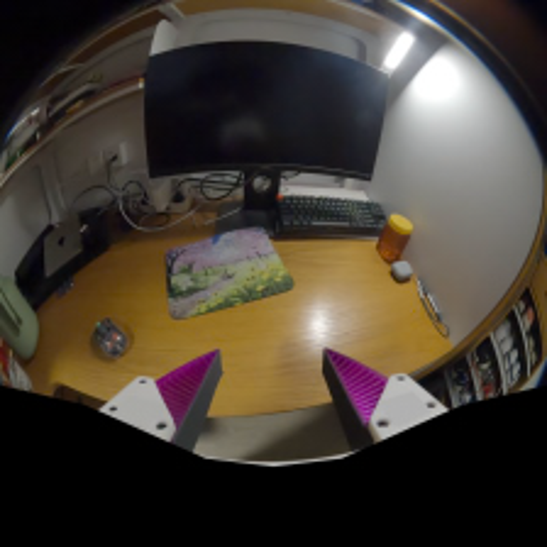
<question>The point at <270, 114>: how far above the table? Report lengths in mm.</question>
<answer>Relative to the table, the height of the point at <270, 114> is 314 mm.</answer>
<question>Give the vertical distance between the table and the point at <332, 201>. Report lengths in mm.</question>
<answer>Relative to the table, the height of the point at <332, 201> is 71 mm.</answer>
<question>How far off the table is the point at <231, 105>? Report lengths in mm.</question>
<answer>The point at <231, 105> is 333 mm above the table.</answer>
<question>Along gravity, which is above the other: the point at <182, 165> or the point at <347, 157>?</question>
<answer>Of the point at <182, 165> and the point at <347, 157>, the point at <347, 157> is higher.</answer>
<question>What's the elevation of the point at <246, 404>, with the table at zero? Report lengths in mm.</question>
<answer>The point at <246, 404> is 0 mm above the table.</answer>
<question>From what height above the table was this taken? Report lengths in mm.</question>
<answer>The lens's height over the table is 350 mm.</answer>
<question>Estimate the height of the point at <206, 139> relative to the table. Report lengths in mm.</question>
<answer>Measured up from the table, the point at <206, 139> is at 256 mm.</answer>
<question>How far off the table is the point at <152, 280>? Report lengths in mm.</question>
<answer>Relative to the table, the height of the point at <152, 280> is 0 mm.</answer>
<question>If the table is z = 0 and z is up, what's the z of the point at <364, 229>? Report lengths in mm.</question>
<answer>Relative to the table, the height of the point at <364, 229> is 36 mm.</answer>
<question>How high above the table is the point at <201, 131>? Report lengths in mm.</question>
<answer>The point at <201, 131> is 277 mm above the table.</answer>
